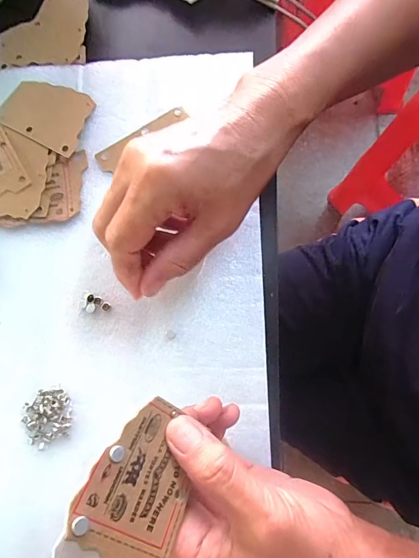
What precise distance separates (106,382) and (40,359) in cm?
5.2

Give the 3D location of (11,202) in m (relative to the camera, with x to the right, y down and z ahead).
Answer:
(-0.152, -0.058, 0.285)

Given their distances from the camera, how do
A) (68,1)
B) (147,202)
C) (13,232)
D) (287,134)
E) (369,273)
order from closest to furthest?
(147,202) → (287,134) → (13,232) → (68,1) → (369,273)

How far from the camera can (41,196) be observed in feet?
0.940

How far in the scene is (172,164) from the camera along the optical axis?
188mm

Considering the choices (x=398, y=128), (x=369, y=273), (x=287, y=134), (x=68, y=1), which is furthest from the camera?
(x=398, y=128)

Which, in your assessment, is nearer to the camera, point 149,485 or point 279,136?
point 149,485

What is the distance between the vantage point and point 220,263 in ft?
0.884

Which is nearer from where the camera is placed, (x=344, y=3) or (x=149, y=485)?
(x=149, y=485)

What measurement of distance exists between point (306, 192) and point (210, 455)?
1.008 metres

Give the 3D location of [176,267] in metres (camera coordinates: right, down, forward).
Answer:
(-0.020, -0.006, 0.219)

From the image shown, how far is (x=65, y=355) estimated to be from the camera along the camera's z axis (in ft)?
0.861

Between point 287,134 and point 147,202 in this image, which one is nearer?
point 147,202

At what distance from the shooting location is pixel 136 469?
0.172 m

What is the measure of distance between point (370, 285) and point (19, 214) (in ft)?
1.123

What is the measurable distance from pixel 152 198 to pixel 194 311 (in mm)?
98

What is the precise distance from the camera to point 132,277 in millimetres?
220

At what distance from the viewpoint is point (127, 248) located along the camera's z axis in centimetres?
20.4

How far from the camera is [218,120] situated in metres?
0.206

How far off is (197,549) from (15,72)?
37.4 centimetres

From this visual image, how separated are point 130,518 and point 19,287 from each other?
0.187 metres

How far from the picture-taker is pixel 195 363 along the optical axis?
0.256 m

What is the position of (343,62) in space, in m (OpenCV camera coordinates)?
(0.078, -0.126, 0.226)
